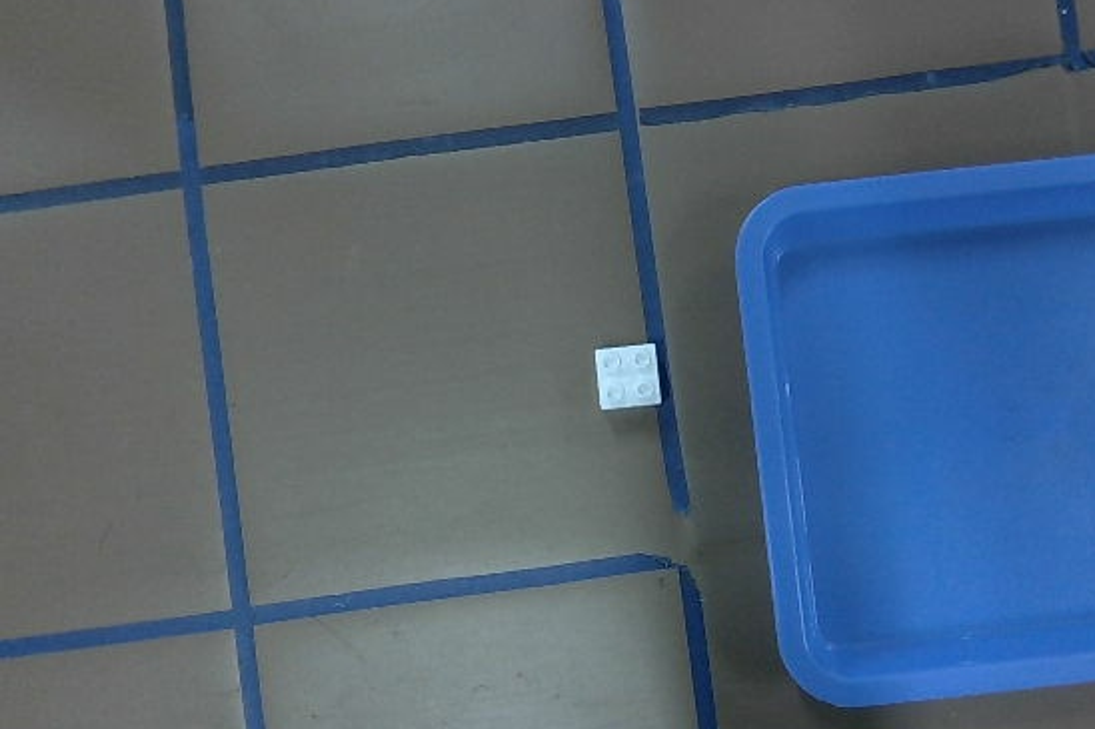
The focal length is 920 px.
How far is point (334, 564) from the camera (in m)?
0.499
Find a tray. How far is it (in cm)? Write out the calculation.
Pixel: (1014, 364)
Opposite edges: (1003, 167), (1057, 683)
Apparent size = √((1057 - 1003)² + (683 - 167)²) = 519 px
Actual size ≈ 26.6 cm
Distance from the camera = focal length · actual size / apparent size = 920 · 26.6 / 519 = 47.2 cm
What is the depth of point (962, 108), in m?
0.507
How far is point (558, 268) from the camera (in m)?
0.505
